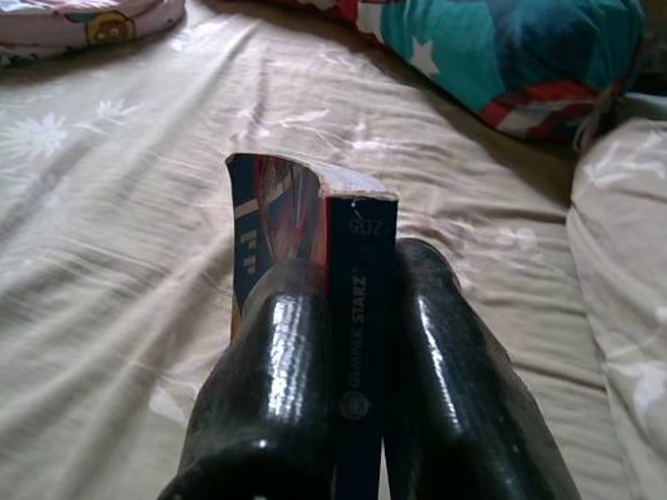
Euclidean pixel <420, 304>–the thin book at <343, 238>: 15 mm
Euclidean pixel <630, 280>–pixel <637, 198>: 99 mm
Euclidean pixel <618, 394>–pixel <582, 422>: 34 mm
Euclidean pixel <605, 447>–pixel <5, 476>: 403 mm
pixel <630, 280> depth value: 418 mm
pixel <582, 422> depth beyond the thin book at <343, 238>: 307 mm
